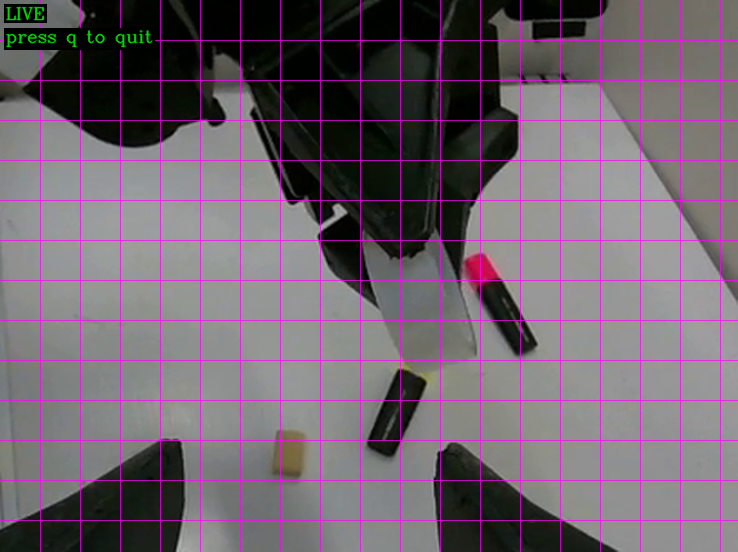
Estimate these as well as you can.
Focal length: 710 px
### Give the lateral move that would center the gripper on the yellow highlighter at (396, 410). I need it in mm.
54mm right.

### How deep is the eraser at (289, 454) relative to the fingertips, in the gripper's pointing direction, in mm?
About 214mm.

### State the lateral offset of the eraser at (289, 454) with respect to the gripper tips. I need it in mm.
30mm left.

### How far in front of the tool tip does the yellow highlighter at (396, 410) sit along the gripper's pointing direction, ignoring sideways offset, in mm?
About 259mm.

